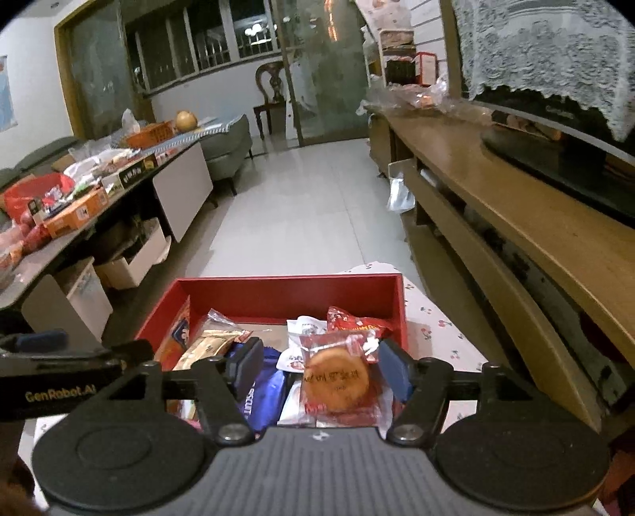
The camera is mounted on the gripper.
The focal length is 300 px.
Would you say the point at (x=126, y=126) or the point at (x=168, y=501) is farther from the camera?
a) the point at (x=168, y=501) b) the point at (x=126, y=126)
b) the point at (x=126, y=126)
Quick check: how far is the point at (x=561, y=384) from the point at (x=126, y=126)?
a) 78.9 in b) 276.8 in c) 119.9 in d) 182.2 in
a) 78.9 in
How far is the point at (x=129, y=287) from me, looking through this camera?
a) 67.8 in b) 29.9 in c) 45.0 in
b) 29.9 in
What is the depth value of the point at (x=354, y=347)?
a) 4.2 in b) 8.9 in
b) 8.9 in
